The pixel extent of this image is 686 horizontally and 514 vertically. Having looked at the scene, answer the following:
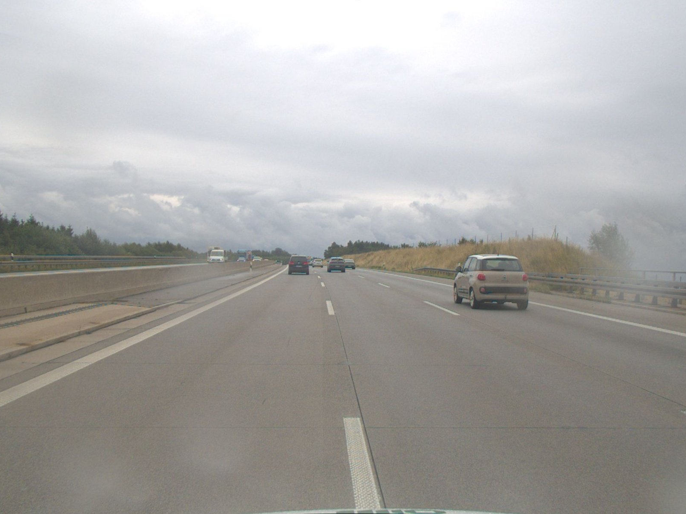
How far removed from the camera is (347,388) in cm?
813

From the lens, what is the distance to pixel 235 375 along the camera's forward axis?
30.0ft

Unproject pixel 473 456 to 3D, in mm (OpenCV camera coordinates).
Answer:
(1021, 1493, 5412)

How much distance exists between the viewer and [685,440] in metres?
5.91

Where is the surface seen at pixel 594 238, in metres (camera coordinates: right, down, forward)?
(22.80, -1.60, 62.31)

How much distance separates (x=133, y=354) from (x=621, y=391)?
23.3 ft

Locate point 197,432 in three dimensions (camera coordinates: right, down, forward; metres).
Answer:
(-1.28, 1.47, 6.09)

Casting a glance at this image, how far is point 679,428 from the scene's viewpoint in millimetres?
6361

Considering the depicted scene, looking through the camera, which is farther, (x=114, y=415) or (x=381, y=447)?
(x=114, y=415)

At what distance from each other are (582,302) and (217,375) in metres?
19.5

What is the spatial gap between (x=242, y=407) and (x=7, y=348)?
5646 mm

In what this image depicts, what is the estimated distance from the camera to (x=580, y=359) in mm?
10786

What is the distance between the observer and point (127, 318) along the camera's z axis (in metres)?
16.5

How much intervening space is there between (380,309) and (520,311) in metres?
4.22

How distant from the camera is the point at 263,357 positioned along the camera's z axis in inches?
420

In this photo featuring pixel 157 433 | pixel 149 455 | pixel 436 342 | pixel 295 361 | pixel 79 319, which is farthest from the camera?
pixel 79 319

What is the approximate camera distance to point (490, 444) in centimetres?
580

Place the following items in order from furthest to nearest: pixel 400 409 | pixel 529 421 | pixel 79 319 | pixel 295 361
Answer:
pixel 79 319
pixel 295 361
pixel 400 409
pixel 529 421

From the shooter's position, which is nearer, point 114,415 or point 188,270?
point 114,415

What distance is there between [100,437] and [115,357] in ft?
15.9

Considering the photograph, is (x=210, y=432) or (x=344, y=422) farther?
(x=344, y=422)

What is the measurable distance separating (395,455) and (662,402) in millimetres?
3717

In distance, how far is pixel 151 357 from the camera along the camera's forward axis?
416 inches
